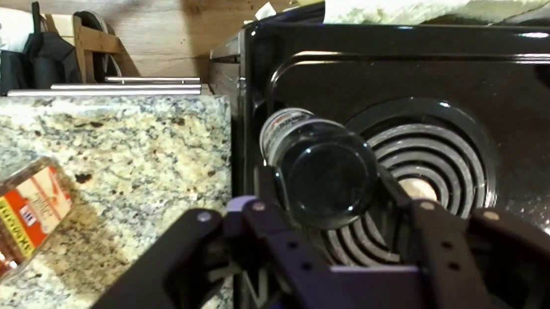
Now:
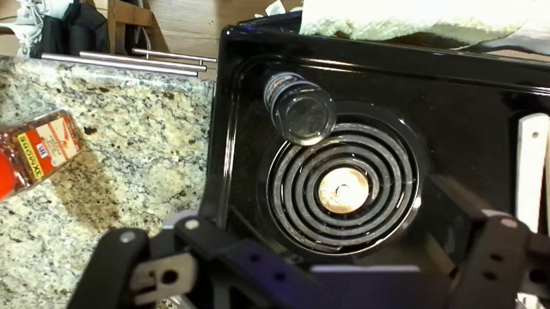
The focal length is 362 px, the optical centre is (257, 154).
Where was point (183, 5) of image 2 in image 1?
[151, 27]
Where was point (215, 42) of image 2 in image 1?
[189, 60]
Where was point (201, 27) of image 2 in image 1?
[172, 48]
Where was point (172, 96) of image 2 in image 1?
[182, 122]
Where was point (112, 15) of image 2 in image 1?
[79, 42]
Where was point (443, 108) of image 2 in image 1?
[507, 93]
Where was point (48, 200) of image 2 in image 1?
[37, 274]
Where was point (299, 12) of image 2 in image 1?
[321, 3]
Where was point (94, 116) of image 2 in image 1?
[86, 159]
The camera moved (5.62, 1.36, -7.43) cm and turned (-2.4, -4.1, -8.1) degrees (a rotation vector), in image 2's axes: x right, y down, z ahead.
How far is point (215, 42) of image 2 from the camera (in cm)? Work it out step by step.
In image 1: (189, 60)
Lens distortion: small
Without the rotation = (189, 60) rotated by (2.4, 4.1, 8.1) degrees = (230, 38)
Parallax in x = 230 − 215 = 15 px
Pixels from centre = 230 − 257 = -27 px
Depth = (focal length × move right − pixels from centre × move ahead) / parallax = (362 × 5.62 − (-27) × (-7.43)) / 15 = (2034.44 − 200.61) / 15 = 1833.83 / 15 = 122.3 cm
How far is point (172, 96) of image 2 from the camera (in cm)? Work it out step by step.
In image 1: (182, 122)
Lens distortion: small
Without the rotation = (182, 122) rotated by (2.4, 4.1, 8.1) degrees = (215, 99)
Parallax in x = 215 − 172 = 43 px
Pixels from centre = 215 − 257 = -42 px
Depth = (focal length × move right − pixels from centre × move ahead) / parallax = (362 × 5.62 − (-42) × (-7.43)) / 43 = (2034.44 − 312.06) / 43 = 1722.38 / 43 = 40.1 cm
